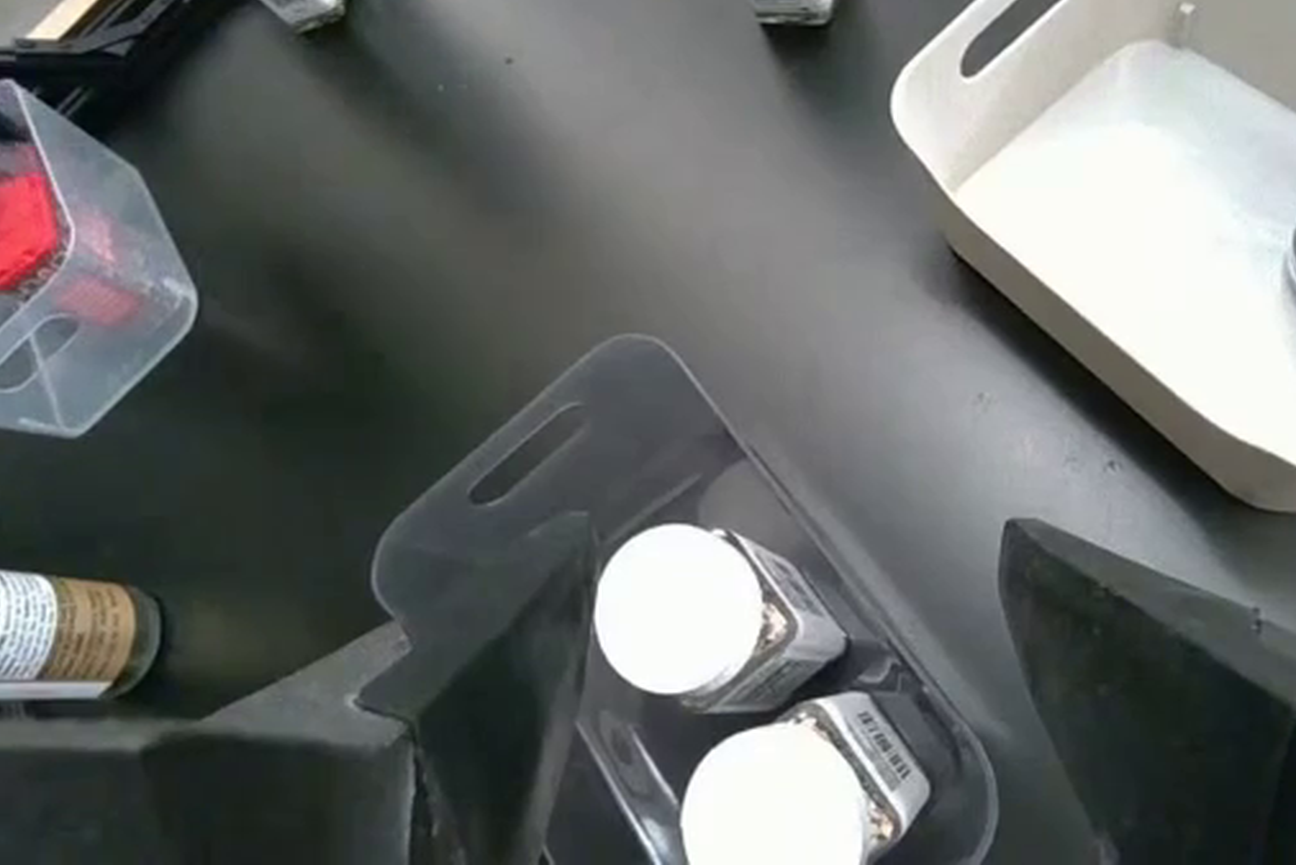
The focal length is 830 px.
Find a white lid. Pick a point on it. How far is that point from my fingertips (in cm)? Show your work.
Where the fingertips would meet: at (803, 544), depth ~ 10.9 cm
White lid: at (773, 812), depth ~ 19.6 cm
Forward = object depth - fingertip depth = 19.6 - 10.9 = 8.7 cm
Right of the fingertips ~ 0.2 cm
Down from the fingertips ~ 7.9 cm
Straight-line distance = sqrt(forward**2 + right**2 + down**2) = sqrt(8.7**2 + 0.2**2 + 7.9**2) = 11.8 cm
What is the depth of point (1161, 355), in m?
0.30
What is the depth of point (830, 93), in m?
0.39
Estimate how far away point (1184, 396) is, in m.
0.24
